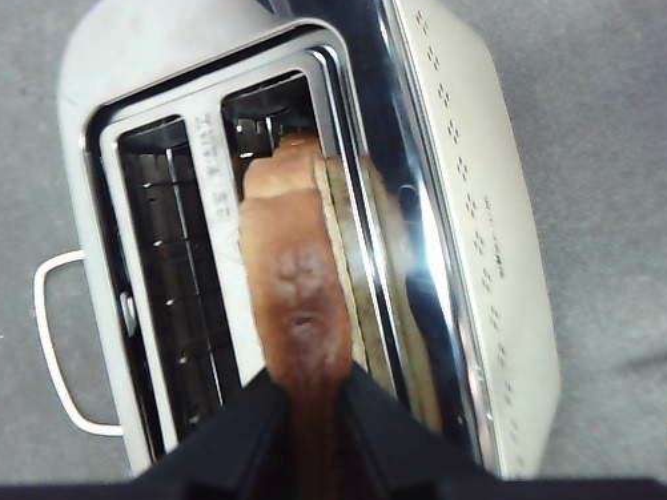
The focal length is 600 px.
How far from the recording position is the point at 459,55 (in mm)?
255

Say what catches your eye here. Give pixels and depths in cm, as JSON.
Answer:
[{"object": "toaster", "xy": [462, 190], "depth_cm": 20.9}, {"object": "bread", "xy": [296, 282], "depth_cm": 10.7}]

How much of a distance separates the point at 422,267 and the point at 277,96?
8.6cm

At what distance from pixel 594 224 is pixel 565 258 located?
0.079 feet

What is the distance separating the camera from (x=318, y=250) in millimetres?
109

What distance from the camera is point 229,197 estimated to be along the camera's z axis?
21.7 centimetres

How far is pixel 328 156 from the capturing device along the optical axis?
0.20 m

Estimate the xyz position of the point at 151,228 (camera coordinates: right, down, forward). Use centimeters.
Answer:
(-7.7, -0.9, 25.2)

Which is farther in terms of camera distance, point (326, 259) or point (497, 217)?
point (497, 217)

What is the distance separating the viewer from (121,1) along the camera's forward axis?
23.2 cm

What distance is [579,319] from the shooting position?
34.3 centimetres

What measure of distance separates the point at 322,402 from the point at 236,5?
153mm

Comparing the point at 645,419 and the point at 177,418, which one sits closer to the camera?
the point at 177,418

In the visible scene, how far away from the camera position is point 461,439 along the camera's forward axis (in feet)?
0.62

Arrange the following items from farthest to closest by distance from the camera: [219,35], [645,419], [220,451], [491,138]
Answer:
[645,419]
[491,138]
[219,35]
[220,451]

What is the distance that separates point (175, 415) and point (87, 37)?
15.6cm

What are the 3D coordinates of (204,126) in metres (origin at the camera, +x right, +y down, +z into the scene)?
(-0.047, -0.045, 0.220)

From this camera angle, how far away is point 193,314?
26.0cm
